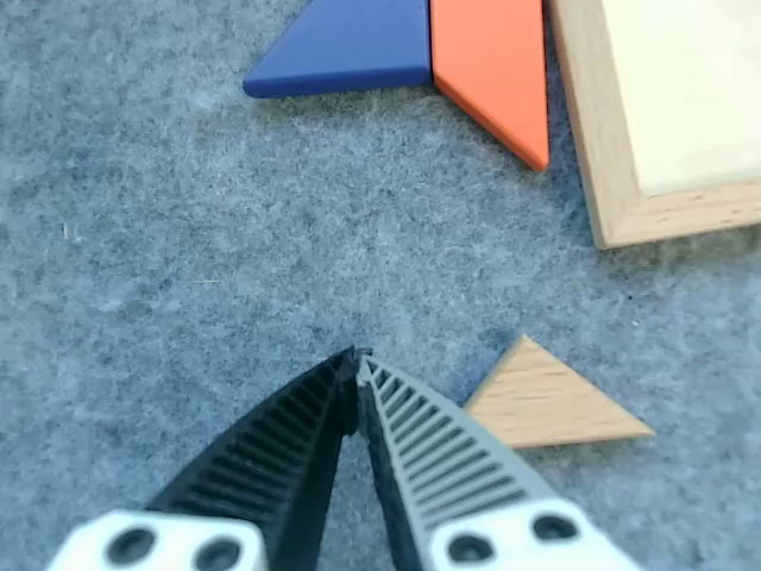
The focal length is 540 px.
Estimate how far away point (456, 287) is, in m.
0.126
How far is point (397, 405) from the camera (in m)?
0.104
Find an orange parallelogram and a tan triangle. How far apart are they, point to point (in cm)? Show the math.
Orange parallelogram: pixel (488, 42), depth ≈ 12.0 cm
Tan triangle: pixel (532, 401), depth ≈ 11.6 cm
Offset in the image plane ≈ 8.0 cm
Depth offset = 12.0 − 11.6 = 0.4 cm
Total distance = √(offset in the image plane² + depth offset²) = √(8.0² + 0.4²) = 8.0 cm
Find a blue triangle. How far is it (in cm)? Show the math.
Position in the image: (345, 44)
Edge pixels: (269, 51), (428, 37)
Size in pixels = √((428 − 269)² + (51 − 37)²) = 160 px
Physical size ≈ 3.8 cm
Depth = focal length × physical size ÷ size in pixels = 540 × 3.8 ÷ 160 = 12.8 cm
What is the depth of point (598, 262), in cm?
12.2
